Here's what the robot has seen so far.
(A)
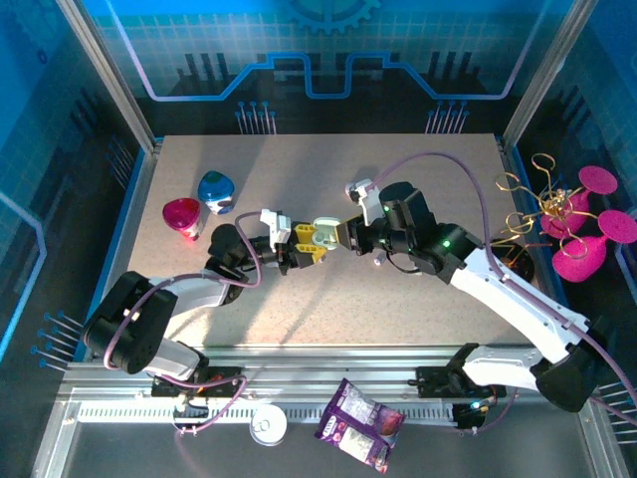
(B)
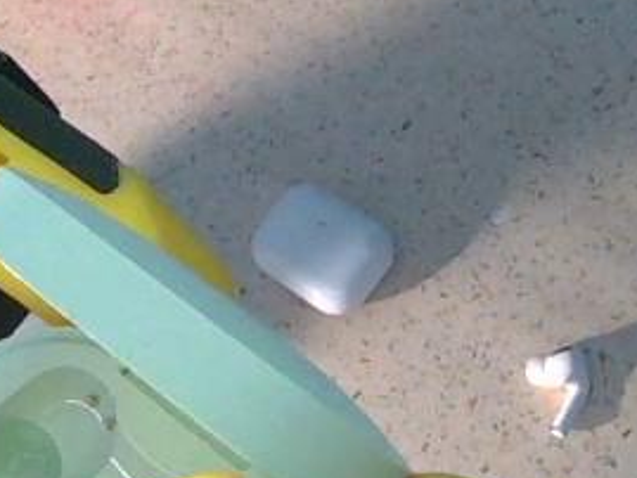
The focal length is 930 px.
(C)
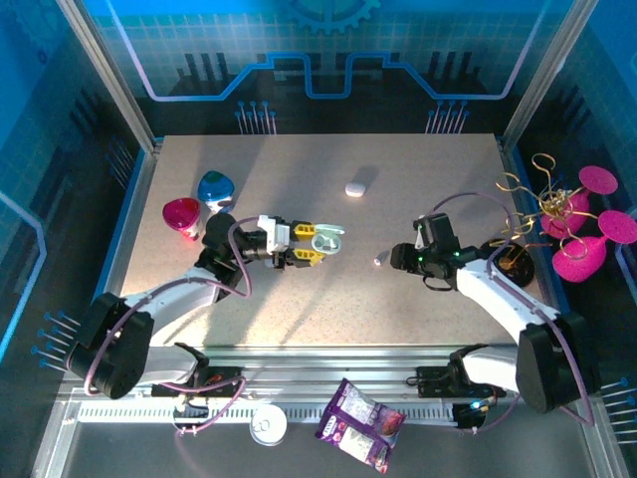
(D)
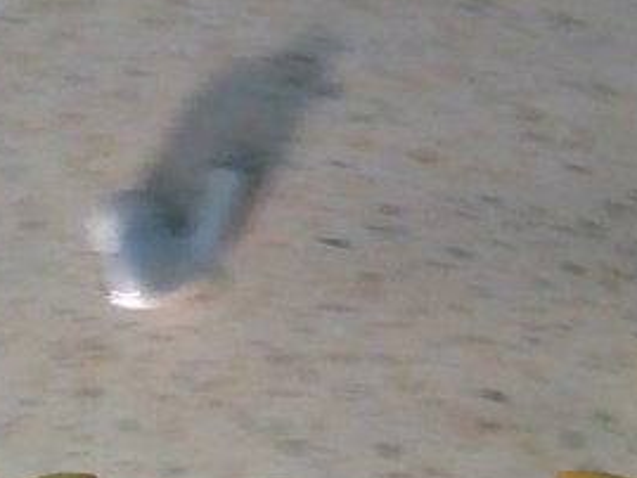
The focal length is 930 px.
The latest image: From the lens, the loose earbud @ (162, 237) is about 16.9 cm away.
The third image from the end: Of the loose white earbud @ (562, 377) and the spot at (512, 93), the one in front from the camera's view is the loose white earbud @ (562, 377).
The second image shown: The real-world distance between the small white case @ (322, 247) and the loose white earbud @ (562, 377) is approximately 10.9 cm.
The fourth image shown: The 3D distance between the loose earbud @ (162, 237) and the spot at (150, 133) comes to 2.3 cm.
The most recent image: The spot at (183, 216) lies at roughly 17.7 cm from the camera.
